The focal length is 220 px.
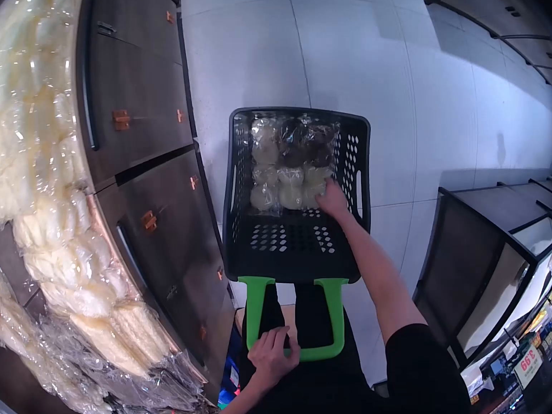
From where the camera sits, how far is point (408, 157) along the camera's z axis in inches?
41.92

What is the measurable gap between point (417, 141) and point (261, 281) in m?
1.106

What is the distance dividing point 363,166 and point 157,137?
623 mm

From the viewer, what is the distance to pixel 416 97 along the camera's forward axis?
0.898 metres

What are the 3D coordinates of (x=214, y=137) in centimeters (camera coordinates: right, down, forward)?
(-30.1, -35.0, 103.3)

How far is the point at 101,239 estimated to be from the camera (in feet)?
1.119

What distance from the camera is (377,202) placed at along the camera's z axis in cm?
121.2

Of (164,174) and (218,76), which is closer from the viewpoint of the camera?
(164,174)

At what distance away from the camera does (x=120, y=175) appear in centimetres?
42.3

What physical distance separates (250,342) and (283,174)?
61.1cm

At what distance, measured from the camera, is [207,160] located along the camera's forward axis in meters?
1.088

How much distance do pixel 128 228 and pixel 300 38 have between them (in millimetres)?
1048

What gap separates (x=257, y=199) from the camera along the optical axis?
2.837 ft

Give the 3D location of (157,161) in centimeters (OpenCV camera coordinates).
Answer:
(-36.9, -14.4, 60.8)

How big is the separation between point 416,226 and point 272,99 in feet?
3.753

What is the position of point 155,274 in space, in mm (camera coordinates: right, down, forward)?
(-323, 180, 507)

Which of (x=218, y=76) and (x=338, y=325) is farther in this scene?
(x=218, y=76)

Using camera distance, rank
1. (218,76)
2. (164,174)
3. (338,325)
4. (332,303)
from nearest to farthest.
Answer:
(338,325) < (332,303) < (164,174) < (218,76)

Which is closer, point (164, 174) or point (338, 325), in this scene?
point (338, 325)

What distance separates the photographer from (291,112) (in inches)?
29.13

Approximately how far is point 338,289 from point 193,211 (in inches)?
25.17

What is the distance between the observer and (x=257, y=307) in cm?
50.0

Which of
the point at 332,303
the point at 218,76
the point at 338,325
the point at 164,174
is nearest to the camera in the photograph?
the point at 338,325
